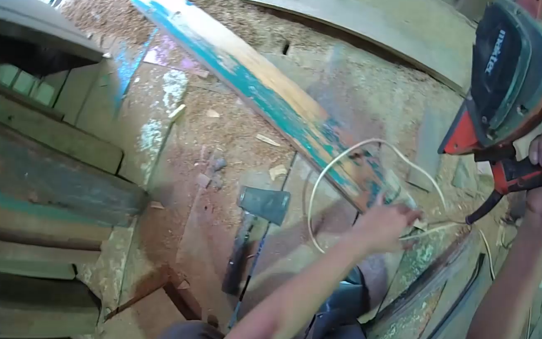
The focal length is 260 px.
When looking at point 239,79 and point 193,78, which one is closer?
point 239,79

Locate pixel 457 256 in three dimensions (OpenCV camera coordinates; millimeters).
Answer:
(471, 217, 490)

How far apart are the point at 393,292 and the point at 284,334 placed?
41.3 cm

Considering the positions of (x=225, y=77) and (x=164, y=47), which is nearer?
(x=225, y=77)

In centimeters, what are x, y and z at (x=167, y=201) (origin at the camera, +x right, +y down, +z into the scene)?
(-25.7, 7.8, 59.3)

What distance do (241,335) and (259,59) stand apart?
52.8 cm

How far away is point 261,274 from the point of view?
0.565m

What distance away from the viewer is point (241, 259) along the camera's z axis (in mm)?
562

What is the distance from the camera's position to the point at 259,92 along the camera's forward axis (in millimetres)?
540

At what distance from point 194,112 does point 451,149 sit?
0.552 m

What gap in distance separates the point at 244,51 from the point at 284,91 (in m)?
0.135

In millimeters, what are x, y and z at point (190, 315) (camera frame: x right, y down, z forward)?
(-207, 371, 553)

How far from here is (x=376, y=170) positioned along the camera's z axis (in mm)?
524

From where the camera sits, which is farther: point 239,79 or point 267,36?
point 267,36

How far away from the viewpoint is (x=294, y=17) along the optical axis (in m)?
0.599

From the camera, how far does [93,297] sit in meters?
0.557

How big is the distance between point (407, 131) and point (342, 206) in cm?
25.4

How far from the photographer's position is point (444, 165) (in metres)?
0.556

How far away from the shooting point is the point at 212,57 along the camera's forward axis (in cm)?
55.0

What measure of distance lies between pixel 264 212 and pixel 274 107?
0.766ft

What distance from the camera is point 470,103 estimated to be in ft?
0.661
